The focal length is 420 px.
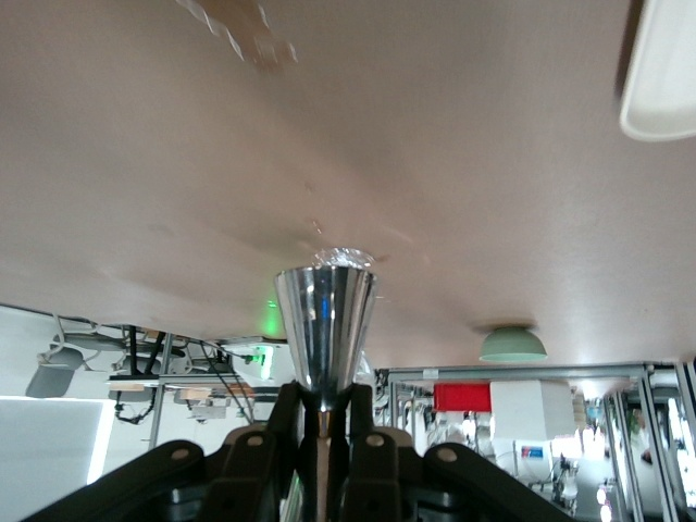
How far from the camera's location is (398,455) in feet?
0.386

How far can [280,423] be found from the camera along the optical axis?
0.426 feet

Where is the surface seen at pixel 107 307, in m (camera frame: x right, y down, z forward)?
(-0.432, 0.073, 0.739)

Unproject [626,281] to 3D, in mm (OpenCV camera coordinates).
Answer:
(358, 20, 543)

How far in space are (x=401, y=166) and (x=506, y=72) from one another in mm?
100

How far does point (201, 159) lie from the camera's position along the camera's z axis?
0.971ft

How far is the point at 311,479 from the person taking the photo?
0.461 ft

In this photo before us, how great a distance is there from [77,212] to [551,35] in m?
0.393

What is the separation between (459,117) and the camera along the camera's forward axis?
0.817ft

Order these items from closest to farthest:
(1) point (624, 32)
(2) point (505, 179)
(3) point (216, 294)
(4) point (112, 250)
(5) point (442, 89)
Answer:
(1) point (624, 32) → (5) point (442, 89) → (2) point (505, 179) → (4) point (112, 250) → (3) point (216, 294)

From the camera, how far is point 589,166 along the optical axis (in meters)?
0.295

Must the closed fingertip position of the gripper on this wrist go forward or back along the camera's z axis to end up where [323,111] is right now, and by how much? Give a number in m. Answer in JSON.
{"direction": "forward", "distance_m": 0.082}

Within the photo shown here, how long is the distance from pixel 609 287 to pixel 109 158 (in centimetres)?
60.1

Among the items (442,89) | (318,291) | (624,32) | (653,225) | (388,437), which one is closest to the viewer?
(388,437)

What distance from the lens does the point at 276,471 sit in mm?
111

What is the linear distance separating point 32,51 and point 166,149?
8.8 cm

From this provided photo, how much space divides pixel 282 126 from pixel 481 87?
0.388 feet

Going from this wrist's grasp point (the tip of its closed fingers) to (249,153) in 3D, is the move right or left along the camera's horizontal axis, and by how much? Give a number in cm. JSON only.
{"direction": "left", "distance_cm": 6.0}

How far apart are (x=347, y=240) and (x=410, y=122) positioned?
19.4 cm

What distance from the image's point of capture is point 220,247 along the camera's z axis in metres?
0.457

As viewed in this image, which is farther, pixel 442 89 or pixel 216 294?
pixel 216 294

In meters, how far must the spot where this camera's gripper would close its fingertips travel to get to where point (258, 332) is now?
0.820

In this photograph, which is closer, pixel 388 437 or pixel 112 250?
pixel 388 437

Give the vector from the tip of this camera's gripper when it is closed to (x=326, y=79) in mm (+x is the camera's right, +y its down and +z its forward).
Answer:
(-3, -161, 58)

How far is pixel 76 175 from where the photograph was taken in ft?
1.048

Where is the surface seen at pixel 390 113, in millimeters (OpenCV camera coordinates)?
(23, -89, 247)
